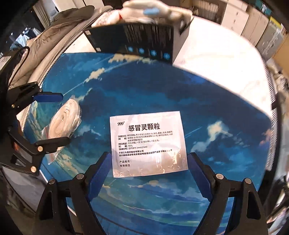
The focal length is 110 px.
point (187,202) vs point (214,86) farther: Point (214,86)
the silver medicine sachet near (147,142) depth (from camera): 15.3 cm
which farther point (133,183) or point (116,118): Point (116,118)
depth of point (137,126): 15.9 cm
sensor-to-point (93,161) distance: 15.5 cm
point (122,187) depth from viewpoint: 14.3 cm
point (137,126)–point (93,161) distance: 9.2 cm
